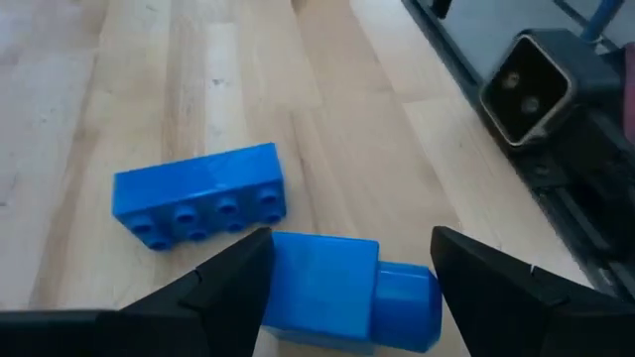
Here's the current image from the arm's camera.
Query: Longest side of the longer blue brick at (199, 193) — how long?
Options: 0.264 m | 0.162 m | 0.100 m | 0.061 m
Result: 0.061 m
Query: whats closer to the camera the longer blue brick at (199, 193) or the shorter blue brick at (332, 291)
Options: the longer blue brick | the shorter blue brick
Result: the shorter blue brick
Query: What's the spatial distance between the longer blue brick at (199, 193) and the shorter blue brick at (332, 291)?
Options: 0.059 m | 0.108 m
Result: 0.059 m
